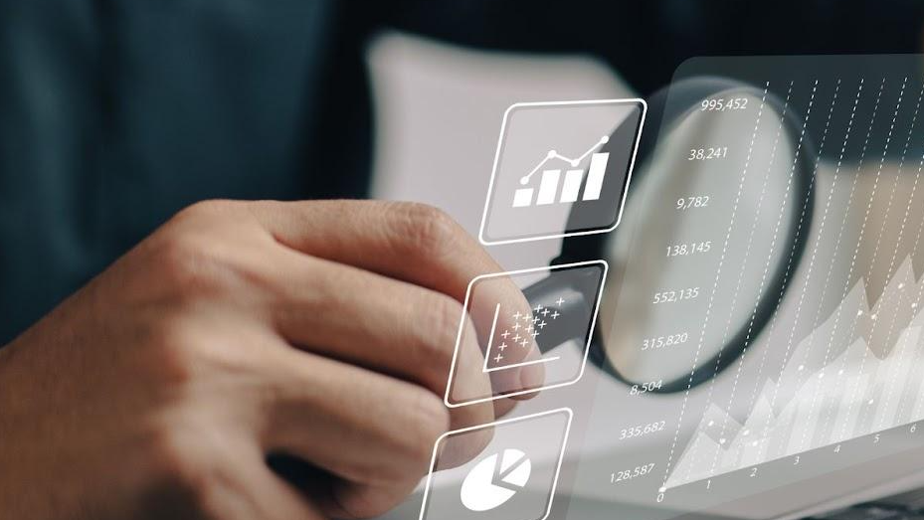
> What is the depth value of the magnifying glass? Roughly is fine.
approximately 442 mm
